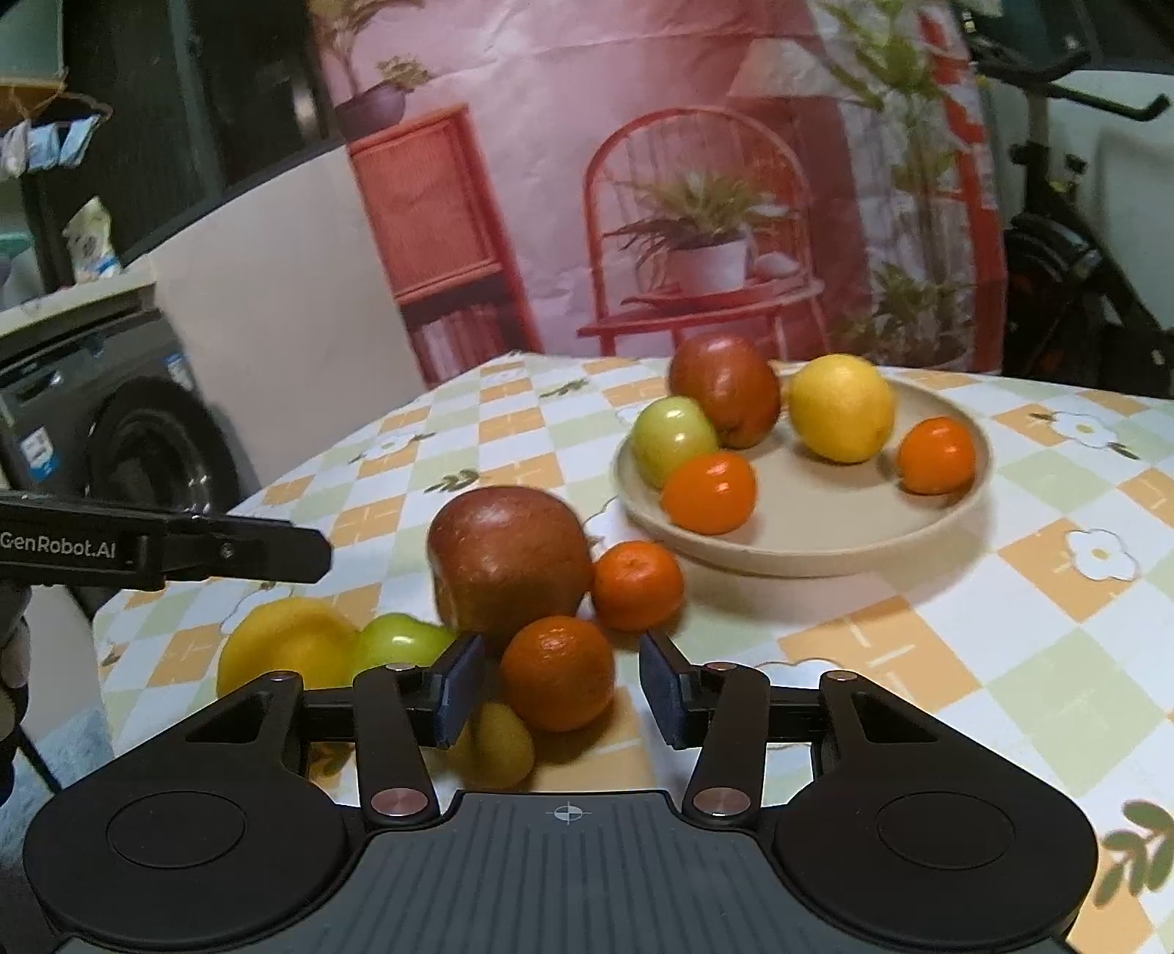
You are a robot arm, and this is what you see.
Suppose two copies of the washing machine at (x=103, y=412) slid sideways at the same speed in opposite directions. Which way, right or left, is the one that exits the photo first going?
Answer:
left
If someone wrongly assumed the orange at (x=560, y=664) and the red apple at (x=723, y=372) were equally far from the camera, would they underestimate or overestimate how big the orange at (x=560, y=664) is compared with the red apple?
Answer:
overestimate
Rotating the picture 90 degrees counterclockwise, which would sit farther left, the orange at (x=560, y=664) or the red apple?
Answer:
the red apple
